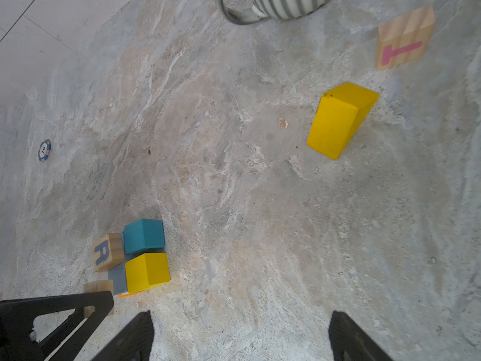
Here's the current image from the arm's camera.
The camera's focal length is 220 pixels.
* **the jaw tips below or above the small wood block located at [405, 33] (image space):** below
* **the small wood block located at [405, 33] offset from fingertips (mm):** 113 right, 113 up and 115 forward
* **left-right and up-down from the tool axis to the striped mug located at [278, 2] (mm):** 36 right and 143 up
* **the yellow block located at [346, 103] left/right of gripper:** right
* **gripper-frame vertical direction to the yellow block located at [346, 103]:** up
